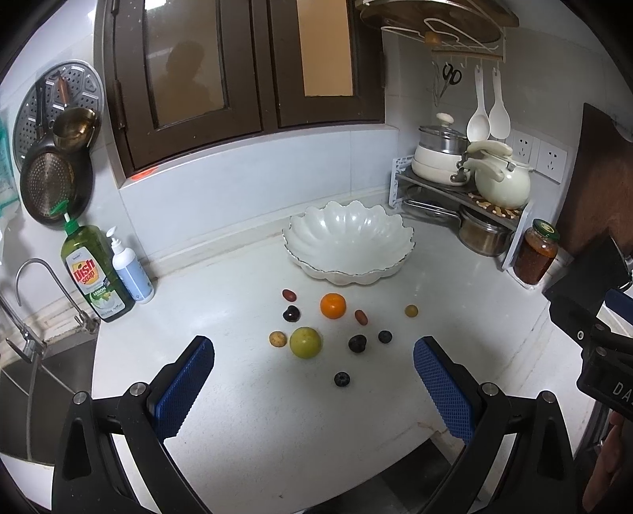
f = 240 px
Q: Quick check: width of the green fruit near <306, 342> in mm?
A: 48mm
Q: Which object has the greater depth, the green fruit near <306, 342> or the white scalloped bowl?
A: the white scalloped bowl
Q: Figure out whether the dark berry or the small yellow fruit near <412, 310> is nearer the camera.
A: the dark berry
